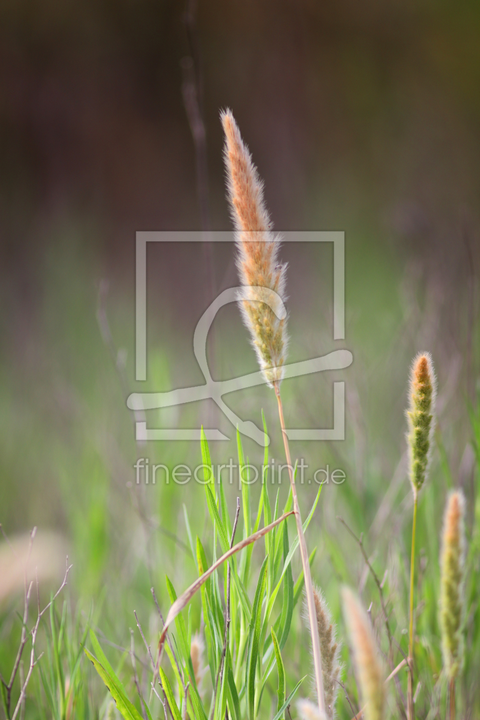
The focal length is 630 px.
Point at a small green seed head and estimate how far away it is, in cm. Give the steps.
Pixel: (452, 582)
Edge pixels: (451, 679), (457, 490)
Size in pixels = √((457 - 451)² + (679 - 490)²) = 189 px
True size ≈ 6.8 cm
Distance from the camera = focal length · true size / size in pixels = 630 · 6.8 / 189 = 22.7 cm
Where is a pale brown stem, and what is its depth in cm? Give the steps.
Pixel: (306, 567)
Edge pixels: (277, 386), (323, 711)
Size in pixels = √((323 - 277)² + (711 - 386)²) = 328 px
True size ≈ 12.1 cm
Distance from the camera = focal length · true size / size in pixels = 630 · 12.1 / 328 = 23.2 cm
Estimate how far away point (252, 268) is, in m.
0.252
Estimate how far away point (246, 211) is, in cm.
24.7
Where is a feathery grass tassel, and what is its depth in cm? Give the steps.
Pixel: (256, 257)
Edge pixels: (228, 110), (278, 382)
Size in pixels = √((278 - 228)² + (382 - 110)²) = 277 px
True size ≈ 11.0 cm
Distance from the camera = focal length · true size / size in pixels = 630 · 11.0 / 277 = 25.0 cm
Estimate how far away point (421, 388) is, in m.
0.245
